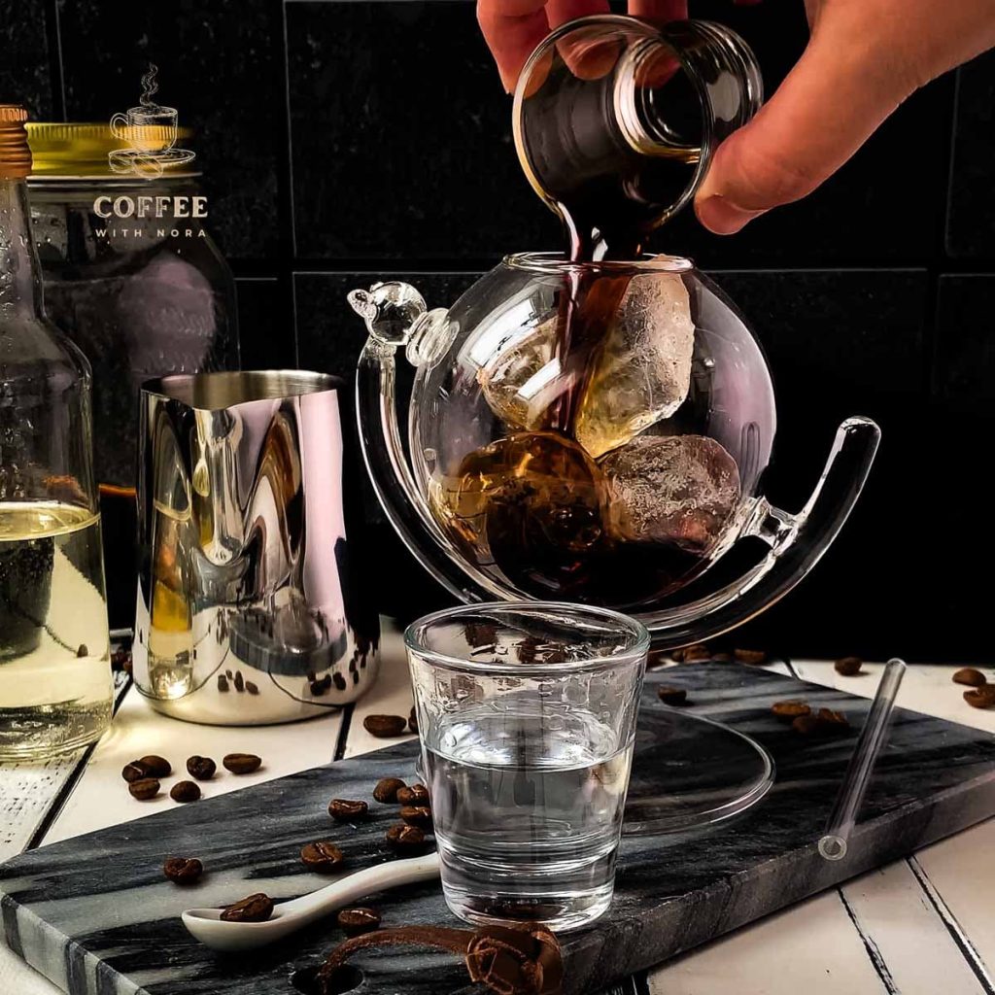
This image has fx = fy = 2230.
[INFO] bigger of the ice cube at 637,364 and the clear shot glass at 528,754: clear shot glass
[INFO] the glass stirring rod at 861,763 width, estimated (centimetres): 0.6
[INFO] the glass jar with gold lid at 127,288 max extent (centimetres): 14.9
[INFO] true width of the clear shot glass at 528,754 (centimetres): 4.5
